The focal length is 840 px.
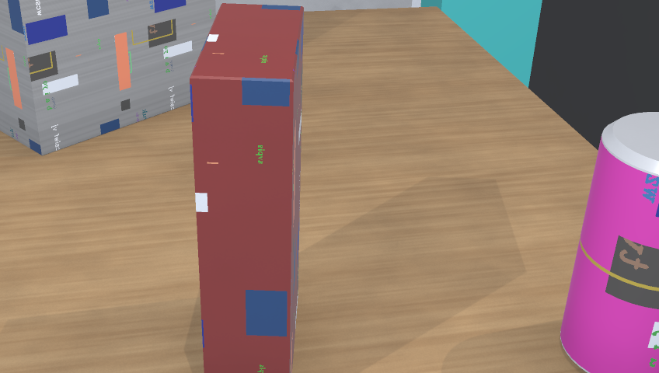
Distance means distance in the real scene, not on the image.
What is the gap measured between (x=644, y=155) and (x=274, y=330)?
17.5 cm

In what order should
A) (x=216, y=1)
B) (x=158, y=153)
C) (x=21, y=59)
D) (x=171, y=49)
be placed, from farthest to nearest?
(x=216, y=1), (x=171, y=49), (x=158, y=153), (x=21, y=59)

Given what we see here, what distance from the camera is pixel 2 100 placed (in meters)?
0.614

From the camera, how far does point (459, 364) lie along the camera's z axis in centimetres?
42.2

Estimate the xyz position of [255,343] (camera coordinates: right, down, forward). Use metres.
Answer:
(-0.032, 0.068, 0.367)

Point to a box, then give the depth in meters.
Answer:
(249, 186), 0.329 meters

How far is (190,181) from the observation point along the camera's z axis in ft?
1.894

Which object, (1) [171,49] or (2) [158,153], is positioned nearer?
(2) [158,153]

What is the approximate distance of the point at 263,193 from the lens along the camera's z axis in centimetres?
33.1

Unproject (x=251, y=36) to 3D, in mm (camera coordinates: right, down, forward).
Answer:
(-32, -62, 348)

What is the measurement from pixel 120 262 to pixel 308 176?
0.155m

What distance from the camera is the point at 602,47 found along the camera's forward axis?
0.873 m

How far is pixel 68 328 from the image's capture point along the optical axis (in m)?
0.436

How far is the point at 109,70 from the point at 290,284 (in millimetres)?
329

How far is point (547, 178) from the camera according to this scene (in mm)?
599

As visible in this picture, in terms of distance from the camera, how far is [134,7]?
61.6 cm

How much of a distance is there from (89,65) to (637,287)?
406 mm

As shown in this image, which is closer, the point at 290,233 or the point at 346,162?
the point at 290,233
